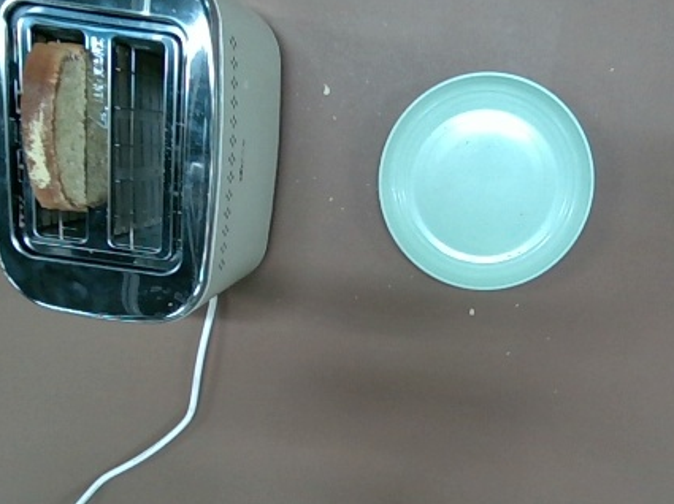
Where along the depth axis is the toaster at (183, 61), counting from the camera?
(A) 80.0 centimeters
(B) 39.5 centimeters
B
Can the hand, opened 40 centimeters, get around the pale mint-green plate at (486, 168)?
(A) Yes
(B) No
A
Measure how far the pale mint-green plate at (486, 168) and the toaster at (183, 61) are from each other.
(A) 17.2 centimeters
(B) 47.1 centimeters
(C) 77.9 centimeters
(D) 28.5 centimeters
D
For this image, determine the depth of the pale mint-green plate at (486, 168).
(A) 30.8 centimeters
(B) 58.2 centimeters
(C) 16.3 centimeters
B
